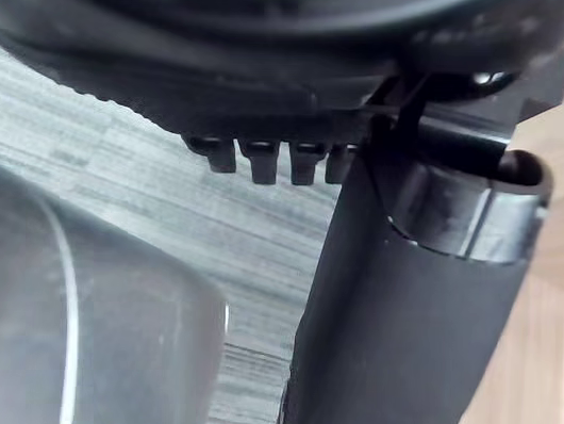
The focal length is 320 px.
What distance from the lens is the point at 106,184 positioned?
1.727 ft

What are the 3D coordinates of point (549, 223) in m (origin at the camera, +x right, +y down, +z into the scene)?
(0.393, 0.016, 0.434)

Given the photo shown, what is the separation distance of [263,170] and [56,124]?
0.52 m

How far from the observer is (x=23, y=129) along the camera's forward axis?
51.6 centimetres

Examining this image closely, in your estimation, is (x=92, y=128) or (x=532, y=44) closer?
(x=532, y=44)

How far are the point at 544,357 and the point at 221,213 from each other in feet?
2.27

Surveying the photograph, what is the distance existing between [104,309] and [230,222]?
1.276 feet

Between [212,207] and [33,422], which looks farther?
[212,207]

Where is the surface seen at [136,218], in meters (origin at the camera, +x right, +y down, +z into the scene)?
(-0.229, 0.012, 0.525)

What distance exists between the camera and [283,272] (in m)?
0.56

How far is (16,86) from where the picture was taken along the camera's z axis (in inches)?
20.84

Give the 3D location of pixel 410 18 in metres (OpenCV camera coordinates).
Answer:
(0.015, -0.022, 0.037)

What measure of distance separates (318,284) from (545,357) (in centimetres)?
78.2

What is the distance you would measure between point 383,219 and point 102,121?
60.6 centimetres

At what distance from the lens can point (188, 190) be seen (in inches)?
21.96

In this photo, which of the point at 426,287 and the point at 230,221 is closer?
the point at 426,287

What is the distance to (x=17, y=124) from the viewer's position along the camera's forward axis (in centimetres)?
51.6

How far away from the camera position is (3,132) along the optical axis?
0.51 metres

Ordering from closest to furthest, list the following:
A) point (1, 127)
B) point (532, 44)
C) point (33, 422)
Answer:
point (532, 44) < point (33, 422) < point (1, 127)

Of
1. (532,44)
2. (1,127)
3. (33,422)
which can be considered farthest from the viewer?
(1,127)

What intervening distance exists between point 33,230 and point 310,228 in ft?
1.54

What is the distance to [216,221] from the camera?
557mm

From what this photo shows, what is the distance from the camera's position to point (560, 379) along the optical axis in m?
0.57
